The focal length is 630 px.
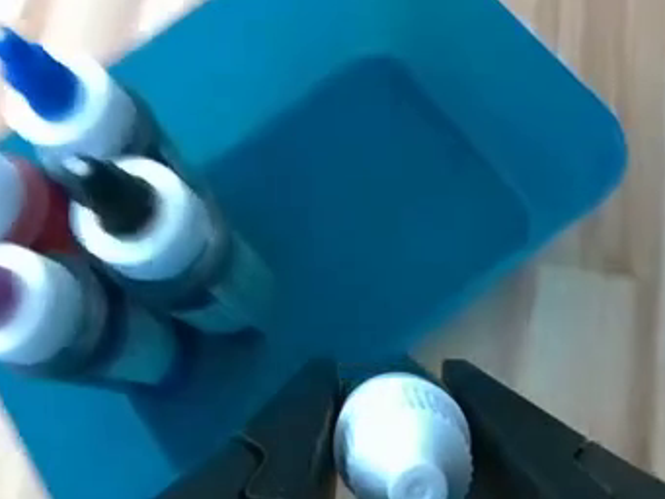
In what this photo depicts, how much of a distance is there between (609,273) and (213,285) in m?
0.143

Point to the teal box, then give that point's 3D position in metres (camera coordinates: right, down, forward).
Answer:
(359, 219), at (0.011, -0.011, 0.243)

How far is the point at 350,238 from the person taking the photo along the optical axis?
241 mm

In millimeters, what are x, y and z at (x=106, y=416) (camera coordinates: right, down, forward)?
(-83, 61, 229)

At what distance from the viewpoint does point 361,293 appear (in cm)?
23.5

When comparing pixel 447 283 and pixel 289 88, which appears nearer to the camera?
pixel 447 283

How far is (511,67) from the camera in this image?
22.3 centimetres

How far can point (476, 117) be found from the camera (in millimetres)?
246

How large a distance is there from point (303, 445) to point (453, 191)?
18.2cm

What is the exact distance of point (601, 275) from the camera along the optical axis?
0.746 feet

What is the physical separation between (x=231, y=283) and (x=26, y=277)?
6.0 centimetres

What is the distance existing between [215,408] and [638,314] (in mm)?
156

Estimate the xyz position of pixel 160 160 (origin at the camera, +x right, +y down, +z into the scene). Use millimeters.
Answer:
(-47, -24, 177)

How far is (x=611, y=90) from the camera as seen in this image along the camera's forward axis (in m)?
0.248

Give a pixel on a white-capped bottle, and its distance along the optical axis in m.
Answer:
[398,447], 0.074 m

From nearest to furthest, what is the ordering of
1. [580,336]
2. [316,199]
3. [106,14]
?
[580,336] → [316,199] → [106,14]

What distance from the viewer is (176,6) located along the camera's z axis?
0.284 metres

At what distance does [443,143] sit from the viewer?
0.248 metres
